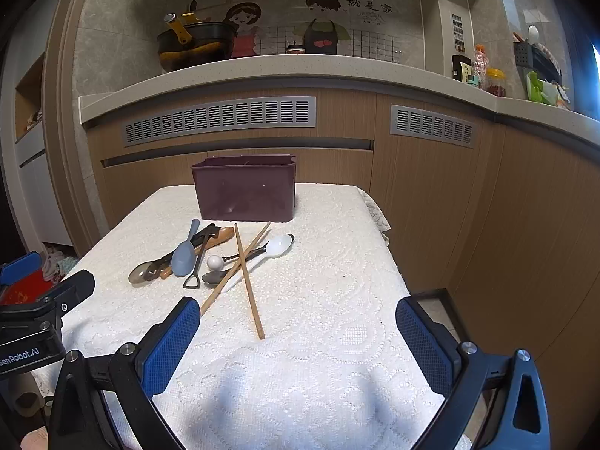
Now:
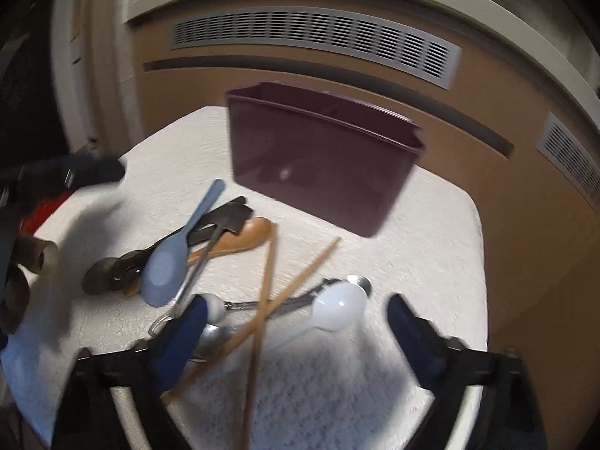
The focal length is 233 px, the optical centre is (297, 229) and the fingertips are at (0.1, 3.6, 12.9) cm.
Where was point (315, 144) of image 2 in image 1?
[243, 182]
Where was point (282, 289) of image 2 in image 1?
[248, 247]
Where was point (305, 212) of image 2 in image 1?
[248, 221]
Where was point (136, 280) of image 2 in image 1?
[167, 268]
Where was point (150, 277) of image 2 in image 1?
[177, 261]
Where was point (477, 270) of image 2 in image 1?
[364, 217]
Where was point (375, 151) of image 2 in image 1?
[272, 174]
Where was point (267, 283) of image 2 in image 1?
[240, 247]
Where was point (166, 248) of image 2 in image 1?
[182, 248]
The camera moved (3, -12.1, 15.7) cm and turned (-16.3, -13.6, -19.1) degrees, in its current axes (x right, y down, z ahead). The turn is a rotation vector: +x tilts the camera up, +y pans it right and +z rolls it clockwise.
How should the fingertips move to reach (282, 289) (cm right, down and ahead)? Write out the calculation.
Match in image 1: (248, 247)
Lens distortion: small
With the camera's turn undone = (248, 247) rotated by (16.3, 13.6, 19.1) degrees = (311, 173)
Shift in y = 173 - 289 = -116 px
Pixels from centre = 173 - 229 = -56 px
Depth = (focal length × move down - pixels from centre × move ahead) / shift = (233 × (-12.1) - (-56) × 15.7) / (-116) = (-2819.3 - (-879.2)) / (-116) = -1940.1 / (-116) = 16.7 cm
Right of the camera = (x - centre x) × depth / focal length = (282 - 297) × 16.7 / 233 = -1.1 cm
Down from the camera = (y - centre y) × depth / focal length = (289 - 229) × 16.7 / 233 = 4.3 cm
Offset = (right, down, depth) - fingertips = (-1.1, 4.3, 16.7) - (0.1, 3.6, 12.9) = (-1.2, 0.7, 3.8) cm
Is that point where the fingertips would close? no
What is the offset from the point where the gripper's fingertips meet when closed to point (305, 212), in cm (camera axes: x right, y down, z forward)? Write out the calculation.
Match in image 1: (248, 221)
Lens distortion: small
With the camera's turn undone = (248, 221) rotated by (16.3, 13.6, 19.1) degrees = (319, 147)
Shift in y = 147 - 212 = -65 px
Pixels from centre = 147 - 229 = -82 px
Depth = (focal length × move down - pixels from centre × move ahead) / shift = (233 × (-12.1) - (-82) × 15.7) / (-65) = (-2819.3 - (-1287.4)) / (-65) = -1531.9 / (-65) = 23.6 cm
Right of the camera = (x - centre x) × depth / focal length = (305 - 297) × 23.6 / 233 = 0.8 cm
Down from the camera = (y - centre y) × depth / focal length = (212 - 229) × 23.6 / 233 = -1.7 cm
Offset = (right, down, depth) - fingertips = (0.8, -1.7, 23.6) - (0.1, 3.6, 12.9) = (0.7, -5.3, 10.7) cm
Is that point where the fingertips would close? no
